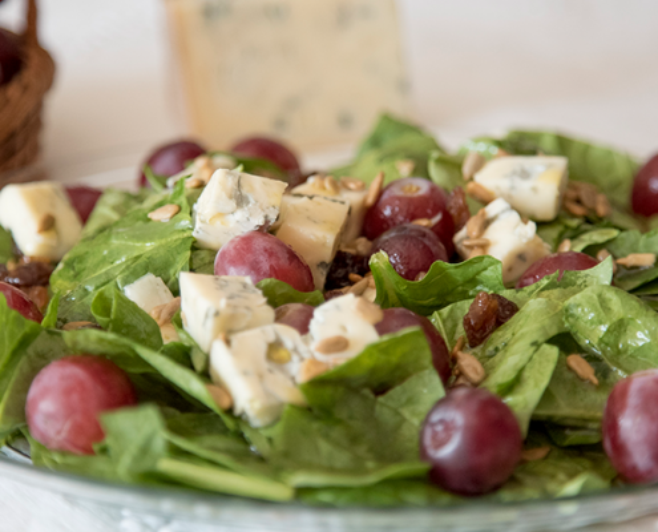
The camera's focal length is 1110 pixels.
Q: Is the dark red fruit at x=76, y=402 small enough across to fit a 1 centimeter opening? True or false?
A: False
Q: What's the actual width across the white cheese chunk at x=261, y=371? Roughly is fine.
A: 2 centimeters
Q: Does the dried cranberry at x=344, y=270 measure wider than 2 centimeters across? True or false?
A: False
